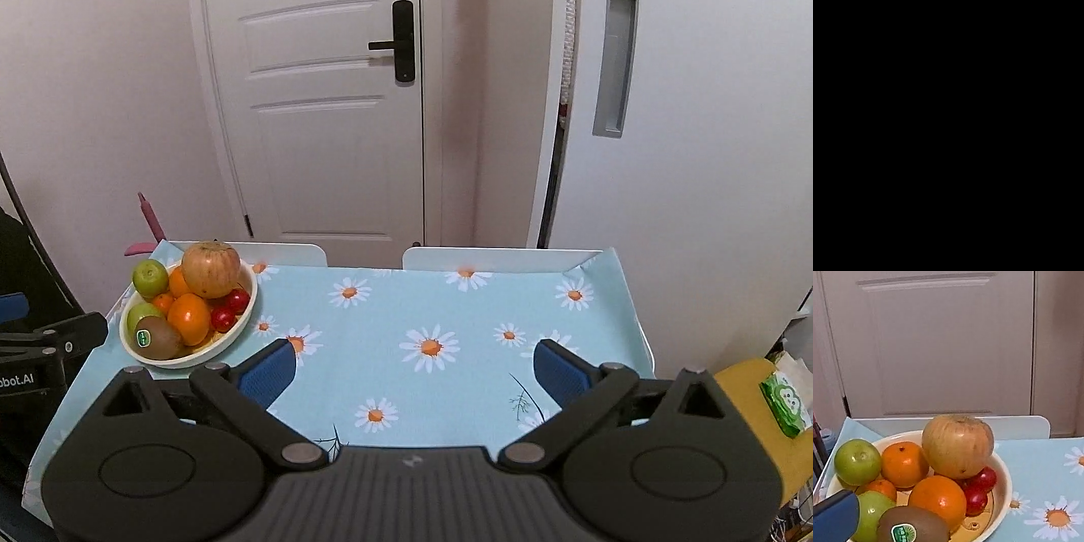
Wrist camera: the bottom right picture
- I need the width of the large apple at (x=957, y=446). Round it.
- Roughly 7cm.
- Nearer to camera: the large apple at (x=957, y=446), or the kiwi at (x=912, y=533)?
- It looks like the kiwi is nearer.
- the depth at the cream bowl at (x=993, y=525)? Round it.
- Roughly 34cm.
